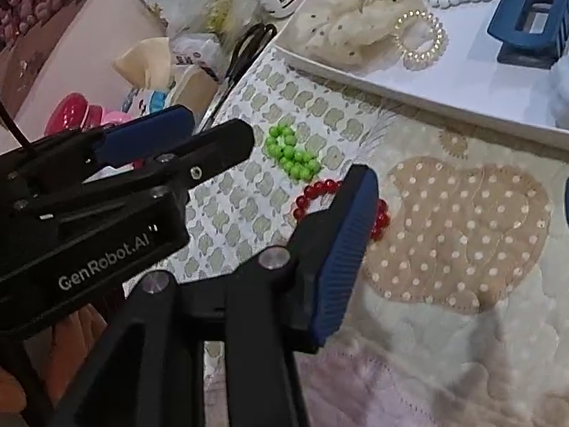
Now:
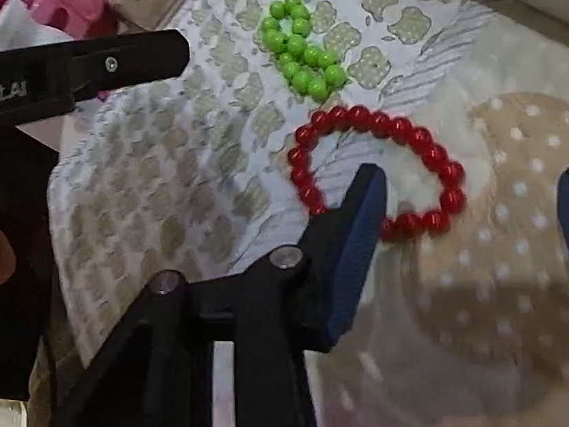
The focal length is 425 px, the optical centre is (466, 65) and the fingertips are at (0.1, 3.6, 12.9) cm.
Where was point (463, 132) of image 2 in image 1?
[385, 184]
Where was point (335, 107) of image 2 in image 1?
[316, 183]
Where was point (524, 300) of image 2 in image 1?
[424, 265]
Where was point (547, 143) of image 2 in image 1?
[428, 182]
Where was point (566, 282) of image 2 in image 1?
[443, 252]
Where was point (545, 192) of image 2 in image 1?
[430, 208]
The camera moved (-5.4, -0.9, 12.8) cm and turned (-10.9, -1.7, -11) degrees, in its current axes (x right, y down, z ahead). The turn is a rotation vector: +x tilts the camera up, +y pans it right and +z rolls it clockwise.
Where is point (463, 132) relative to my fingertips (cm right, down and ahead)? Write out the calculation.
Same point in image 1: (385, 184)
Lens distortion: too large to triangulate
Depth by eye ≈ 15.7 cm
Right of the camera = (x - centre x) × depth / focal length = (463 - 466) × 15.7 / 425 = -0.1 cm
Down from the camera = (y - centre y) × depth / focal length = (132 - 65) × 15.7 / 425 = 2.5 cm
From the fingertips = (right, down, depth) - fingertips = (-0.1, 2.5, 15.7) - (0.1, 3.6, 12.9) = (-0.2, -1.1, 2.8) cm
Between the fingers? no
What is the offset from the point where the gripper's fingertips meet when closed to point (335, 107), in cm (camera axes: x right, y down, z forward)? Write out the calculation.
Same point in image 1: (316, 183)
Lens distortion: too large to triangulate
Depth by eye ≈ 16.5 cm
Right of the camera ≈ -5.3 cm
Down from the camera ≈ 1.7 cm
From the fingertips = (right, down, depth) - fingertips = (-5.3, 1.7, 16.5) - (0.1, 3.6, 12.9) = (-5.4, -1.9, 3.6) cm
Between the fingers? no
